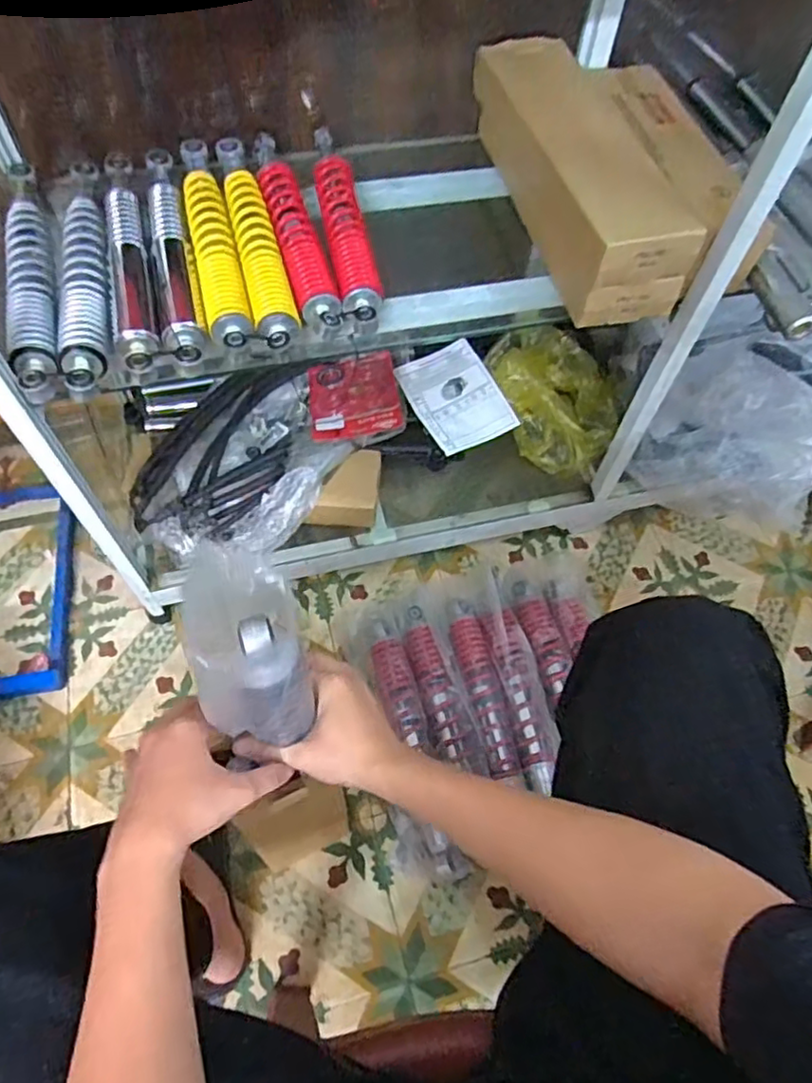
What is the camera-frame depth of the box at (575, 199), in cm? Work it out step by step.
Edges: (518, 39), (658, 316)
Actual span across the line of sight ≈ 36.4 cm
Span in pixels = √((658 − 518)² + (316 − 39)²) = 310 px
Focal length ≈ 640 px
Depth = focal length × actual span / span in pixels = 640 × 36.4 / 310 = 75.1 cm
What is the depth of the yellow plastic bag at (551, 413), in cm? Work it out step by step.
Edges: (529, 327), (588, 482)
Actual span across the line of sight ≈ 27.4 cm
Span in pixels = √((588 − 529)² + (482 − 327)²) = 166 px
Depth = focal length × actual span / span in pixels = 640 × 27.4 / 166 = 105.6 cm
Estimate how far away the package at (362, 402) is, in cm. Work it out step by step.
Edges: (308, 408), (399, 390)
Actual span across the line of sight ≈ 14.7 cm
Span in pixels = √((399 − 308)² + (408 − 390)²) = 93 px
Depth = focal length × actual span / span in pixels = 640 × 14.7 / 93 = 101.2 cm
